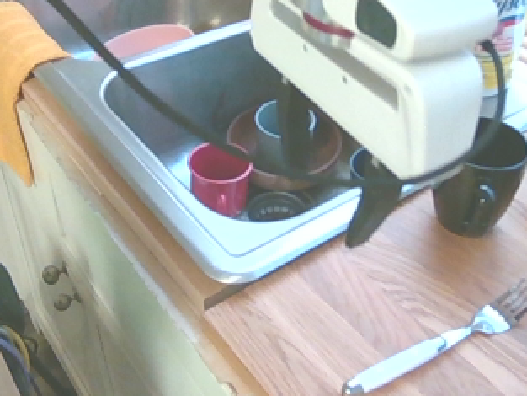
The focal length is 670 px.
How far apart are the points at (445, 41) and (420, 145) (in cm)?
5.8
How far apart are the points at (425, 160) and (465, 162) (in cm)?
3.0
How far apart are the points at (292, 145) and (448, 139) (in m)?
0.17
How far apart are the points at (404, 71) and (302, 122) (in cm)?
16.0
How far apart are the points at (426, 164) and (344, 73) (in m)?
0.08
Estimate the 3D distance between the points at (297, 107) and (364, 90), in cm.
9.8
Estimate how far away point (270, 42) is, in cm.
48.4
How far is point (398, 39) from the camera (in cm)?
33.4
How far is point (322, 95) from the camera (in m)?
0.44
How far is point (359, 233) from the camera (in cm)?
45.0
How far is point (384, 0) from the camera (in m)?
0.34
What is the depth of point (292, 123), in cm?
49.8
